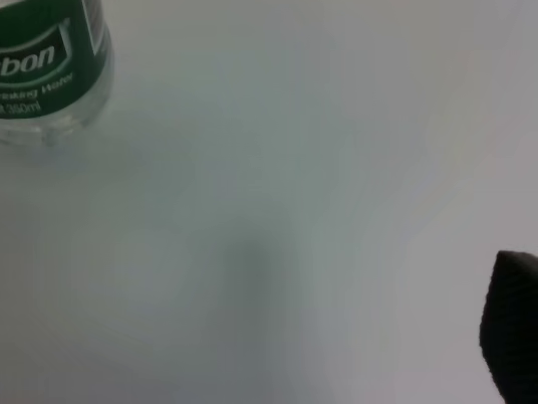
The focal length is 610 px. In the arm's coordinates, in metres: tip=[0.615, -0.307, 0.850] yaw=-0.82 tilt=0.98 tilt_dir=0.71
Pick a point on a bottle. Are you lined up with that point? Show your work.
Bottle: at (11, 33)
Going straight down, the gripper lands at: (205, 398)
Error right in the picture: about -0.054 m
Error up in the picture: about 0.072 m
Picture right, in the arm's axes = (cos(yaw), sin(yaw)) = (cos(-0.82), sin(-0.82)) = (0.682, -0.731)
Picture up, in the arm's axes = (-sin(yaw), cos(yaw)) = (0.731, 0.682)
Move = error right * picture right + error up * picture up = -0.054 * (0.682, -0.731) + 0.072 * (0.731, 0.682) = (0.016, 0.089) m
New position = tip + move = (0.615, -0.307) + (0.016, 0.089) = (0.631, -0.218) m
Length of the move = sqrt(0.016^2 + 0.089^2) = 0.090 m
Lined up (within 0.02 m)? 0.090 >= 0.02, so no
